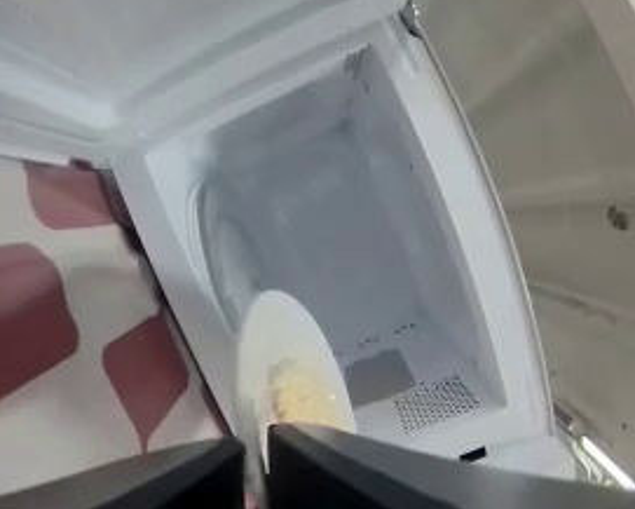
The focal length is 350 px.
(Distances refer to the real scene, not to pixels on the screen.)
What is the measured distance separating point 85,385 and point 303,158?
391mm

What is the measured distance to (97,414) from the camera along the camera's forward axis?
14.6cm

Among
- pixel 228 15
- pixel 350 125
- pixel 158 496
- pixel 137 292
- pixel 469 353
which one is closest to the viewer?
pixel 158 496

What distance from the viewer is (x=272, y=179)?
0.475m

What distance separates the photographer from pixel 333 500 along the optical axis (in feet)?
0.250

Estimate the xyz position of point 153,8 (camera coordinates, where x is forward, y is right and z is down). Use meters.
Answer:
(0.123, -0.065, -0.107)

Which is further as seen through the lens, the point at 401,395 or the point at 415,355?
the point at 415,355

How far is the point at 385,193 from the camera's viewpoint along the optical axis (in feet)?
1.458

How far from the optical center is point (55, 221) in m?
0.169

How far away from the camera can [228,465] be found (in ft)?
0.295

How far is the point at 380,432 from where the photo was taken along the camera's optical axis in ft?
0.929

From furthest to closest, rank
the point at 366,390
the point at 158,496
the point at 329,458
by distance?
the point at 366,390 > the point at 329,458 > the point at 158,496

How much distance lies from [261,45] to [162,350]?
0.209 meters

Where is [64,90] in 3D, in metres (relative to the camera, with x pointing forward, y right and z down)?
(0.133, -0.117, -0.081)

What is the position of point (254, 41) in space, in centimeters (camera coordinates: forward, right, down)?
(17.4, -3.0, -11.6)

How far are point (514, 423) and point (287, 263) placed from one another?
333mm

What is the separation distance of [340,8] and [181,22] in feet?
0.287

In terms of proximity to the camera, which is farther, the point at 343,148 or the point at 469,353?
the point at 343,148

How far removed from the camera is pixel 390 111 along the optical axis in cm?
25.0

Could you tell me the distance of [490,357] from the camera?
25.6 centimetres

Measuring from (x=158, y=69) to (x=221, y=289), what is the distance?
156mm

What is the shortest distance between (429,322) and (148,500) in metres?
0.437
